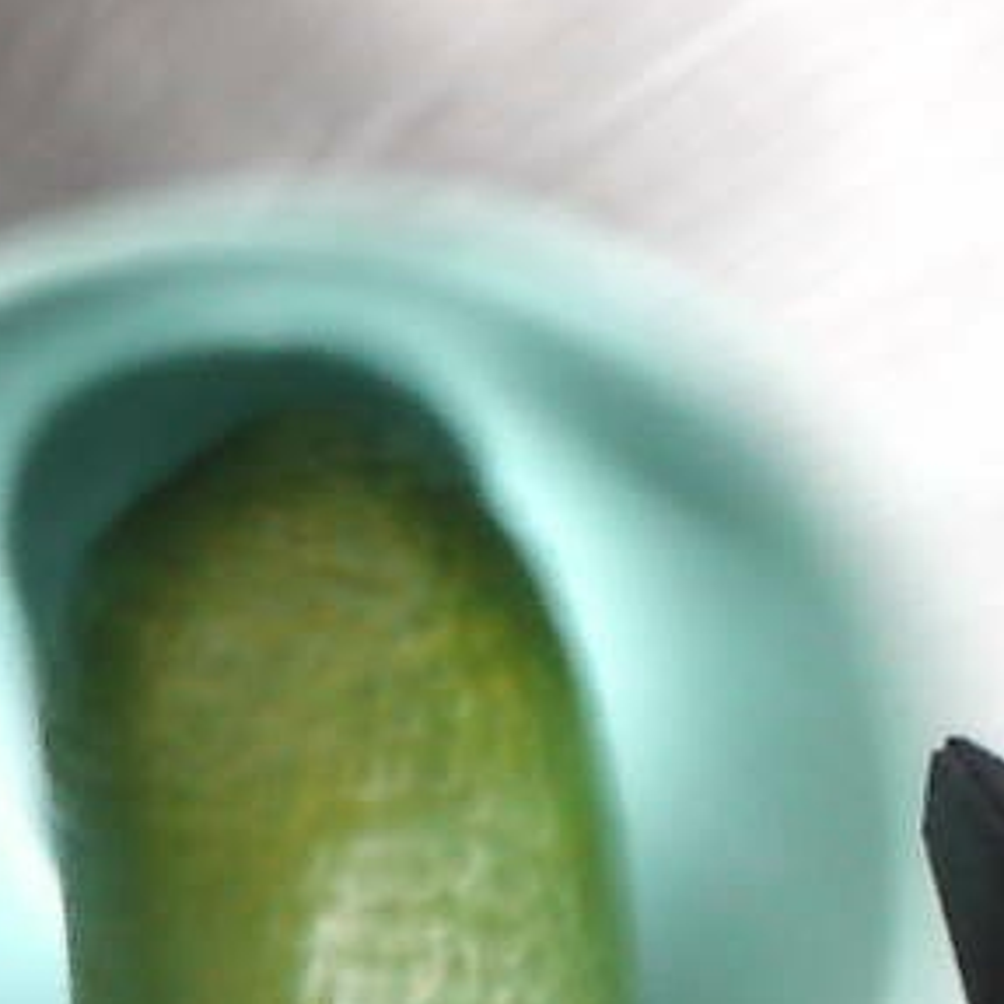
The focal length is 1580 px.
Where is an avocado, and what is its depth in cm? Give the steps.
Pixel: (341, 848)
Edges: (69, 849), (602, 809)
Apparent span = sqrt((602 - 69)^2 + (849 - 809)^2) = 534 px
Real span ≈ 5.2 cm
Distance = focal length * real span / apparent span = 1580 * 5.2 / 534 = 15.4 cm
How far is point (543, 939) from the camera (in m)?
0.15
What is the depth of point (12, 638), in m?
0.17
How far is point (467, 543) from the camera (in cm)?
15.1
